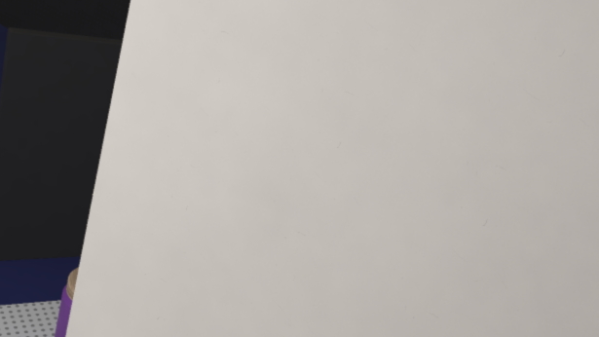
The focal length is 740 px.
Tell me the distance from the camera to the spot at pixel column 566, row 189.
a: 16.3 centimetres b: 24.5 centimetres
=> b
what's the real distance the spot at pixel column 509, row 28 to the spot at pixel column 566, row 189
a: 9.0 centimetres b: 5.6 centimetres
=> b
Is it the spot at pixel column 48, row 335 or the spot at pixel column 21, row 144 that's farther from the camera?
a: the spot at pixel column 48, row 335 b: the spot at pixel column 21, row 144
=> b
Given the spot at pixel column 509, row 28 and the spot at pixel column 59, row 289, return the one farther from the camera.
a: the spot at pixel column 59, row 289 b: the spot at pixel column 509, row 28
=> a
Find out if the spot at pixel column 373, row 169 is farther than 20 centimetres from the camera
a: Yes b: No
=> a
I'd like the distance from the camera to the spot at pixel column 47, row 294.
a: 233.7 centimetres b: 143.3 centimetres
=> a
